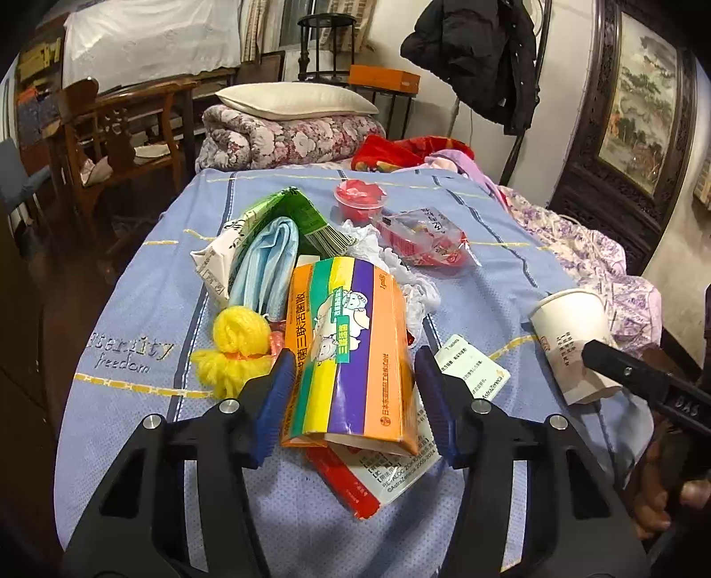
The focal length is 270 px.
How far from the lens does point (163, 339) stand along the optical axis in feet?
0.493

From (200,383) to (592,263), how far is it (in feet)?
3.178

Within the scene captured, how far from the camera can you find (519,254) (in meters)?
0.281

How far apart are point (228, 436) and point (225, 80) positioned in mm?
3405

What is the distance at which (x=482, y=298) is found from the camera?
202mm

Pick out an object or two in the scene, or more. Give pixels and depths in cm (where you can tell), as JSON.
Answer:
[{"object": "green carton", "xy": [306, 218], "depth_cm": 15.3}, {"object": "red-filled plastic cup", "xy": [361, 200], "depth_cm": 26.7}, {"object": "red wrapper bag", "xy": [427, 239], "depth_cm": 21.6}, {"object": "blue bedspread", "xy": [488, 275]}, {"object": "yellow yarn tuft", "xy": [234, 346], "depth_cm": 11.8}, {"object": "blue face mask", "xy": [267, 261], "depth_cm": 14.8}]

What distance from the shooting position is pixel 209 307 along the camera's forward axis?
177mm

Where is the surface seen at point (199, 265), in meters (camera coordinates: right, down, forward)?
(-0.081, -0.009, 0.124)

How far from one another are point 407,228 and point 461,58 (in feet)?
2.383

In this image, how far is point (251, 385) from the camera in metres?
0.085

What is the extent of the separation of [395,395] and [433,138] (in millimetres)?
1074

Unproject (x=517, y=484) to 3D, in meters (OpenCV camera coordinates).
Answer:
(0.091, 0.114, 0.104)

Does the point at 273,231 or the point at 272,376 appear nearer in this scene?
the point at 272,376

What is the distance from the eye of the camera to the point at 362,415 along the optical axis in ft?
0.277

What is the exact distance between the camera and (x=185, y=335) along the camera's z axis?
156mm

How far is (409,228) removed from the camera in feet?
0.718

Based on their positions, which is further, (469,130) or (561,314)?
(469,130)

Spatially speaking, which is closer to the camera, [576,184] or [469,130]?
[576,184]
